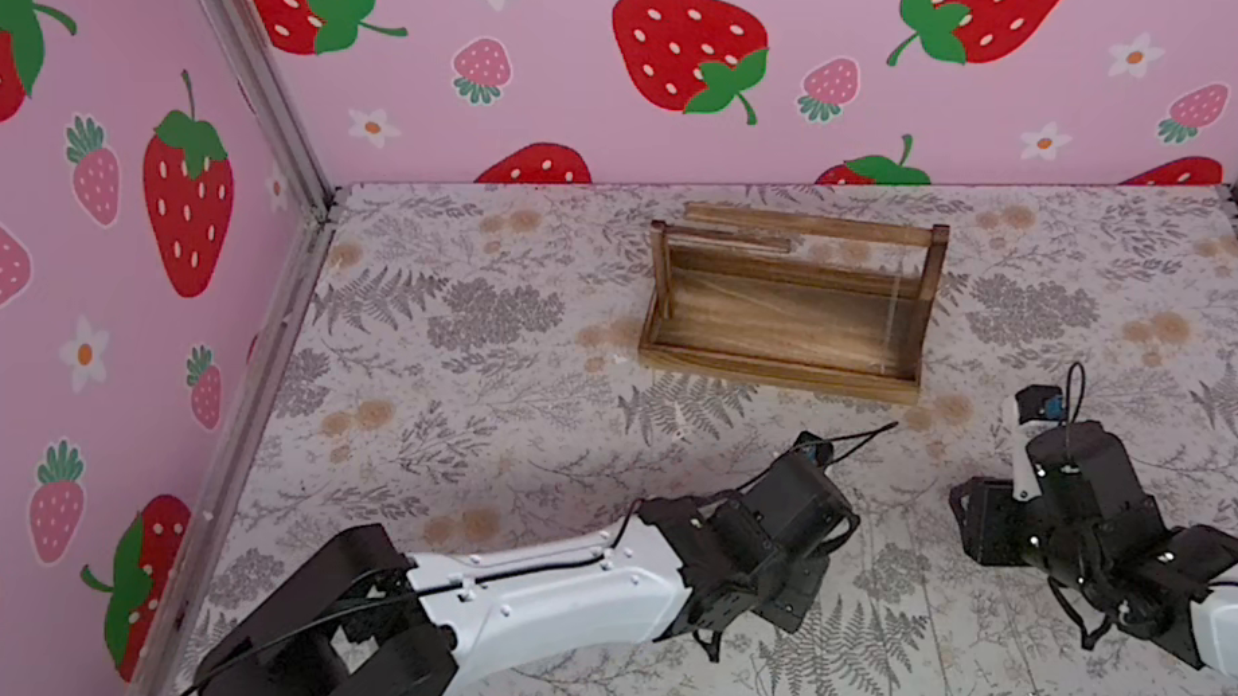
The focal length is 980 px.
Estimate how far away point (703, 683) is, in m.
0.86
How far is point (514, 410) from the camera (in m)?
1.04
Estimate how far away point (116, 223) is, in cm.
87.9
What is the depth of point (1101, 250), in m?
1.19
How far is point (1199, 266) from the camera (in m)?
1.17
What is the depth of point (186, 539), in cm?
98.8
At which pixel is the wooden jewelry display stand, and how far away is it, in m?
(741, 290), 1.136 m
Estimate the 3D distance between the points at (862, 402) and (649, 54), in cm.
46.3
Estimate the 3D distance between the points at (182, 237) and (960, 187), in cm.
88.3
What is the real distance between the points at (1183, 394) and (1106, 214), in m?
0.27
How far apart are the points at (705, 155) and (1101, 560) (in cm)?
72.2
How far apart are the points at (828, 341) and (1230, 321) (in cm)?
45.9
